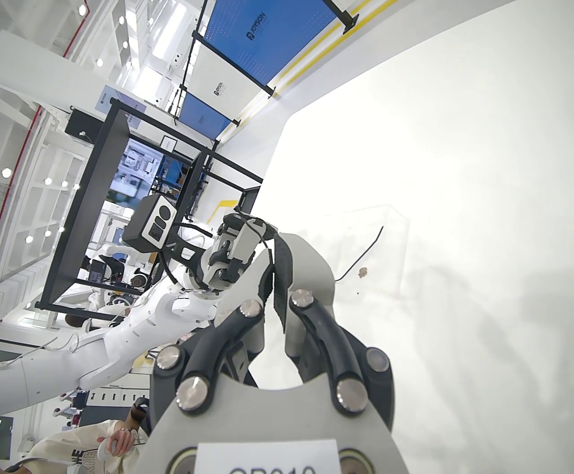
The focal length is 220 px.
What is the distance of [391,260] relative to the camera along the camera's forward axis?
245 millimetres

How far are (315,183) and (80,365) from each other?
541 mm

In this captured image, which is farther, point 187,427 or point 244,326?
point 244,326

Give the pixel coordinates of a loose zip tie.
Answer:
[360, 257]

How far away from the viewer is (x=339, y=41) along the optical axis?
1.781m

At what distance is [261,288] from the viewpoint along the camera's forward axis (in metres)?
0.095

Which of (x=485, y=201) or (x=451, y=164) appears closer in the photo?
(x=485, y=201)

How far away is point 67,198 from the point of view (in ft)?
10.714

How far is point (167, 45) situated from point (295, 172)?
168.21 inches

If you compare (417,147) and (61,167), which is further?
(61,167)

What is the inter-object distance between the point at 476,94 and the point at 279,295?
1.015 ft

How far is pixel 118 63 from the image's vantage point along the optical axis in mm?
3226

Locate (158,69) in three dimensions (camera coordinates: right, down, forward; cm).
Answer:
(-199.8, -257.6, 344.2)

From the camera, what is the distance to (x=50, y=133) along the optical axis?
267.7 centimetres

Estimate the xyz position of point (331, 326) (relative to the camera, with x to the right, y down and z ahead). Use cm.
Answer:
(1.7, 3.4, 7.3)

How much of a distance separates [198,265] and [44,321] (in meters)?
4.199

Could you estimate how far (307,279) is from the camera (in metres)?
0.089

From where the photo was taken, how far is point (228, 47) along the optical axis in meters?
2.111
